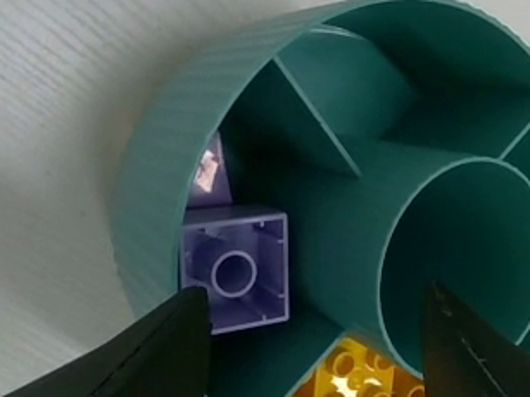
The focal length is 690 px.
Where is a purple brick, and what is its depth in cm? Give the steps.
Pixel: (237, 244)
Edges: (233, 207), (233, 330)
Apparent span = 330 − 207 = 123 px
Actual span ≈ 3.4 cm
Distance = focal length × actual span ÷ apparent span = 690 × 3.4 ÷ 123 = 19.1 cm
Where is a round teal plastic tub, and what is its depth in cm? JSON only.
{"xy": [397, 123], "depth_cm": 27.6}
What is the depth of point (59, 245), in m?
0.240
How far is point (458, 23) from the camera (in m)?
0.208
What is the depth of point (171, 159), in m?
0.177
